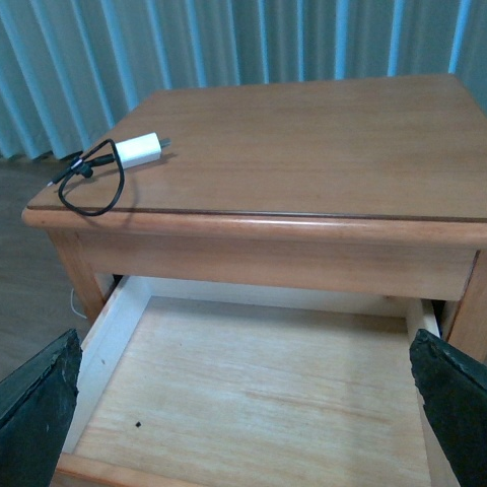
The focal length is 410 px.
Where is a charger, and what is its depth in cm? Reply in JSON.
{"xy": [140, 150], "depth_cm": 44.1}
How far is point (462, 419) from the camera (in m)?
0.080
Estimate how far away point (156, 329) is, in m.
0.528
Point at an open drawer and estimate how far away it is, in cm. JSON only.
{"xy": [115, 336], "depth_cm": 48.2}
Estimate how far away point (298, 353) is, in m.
0.468
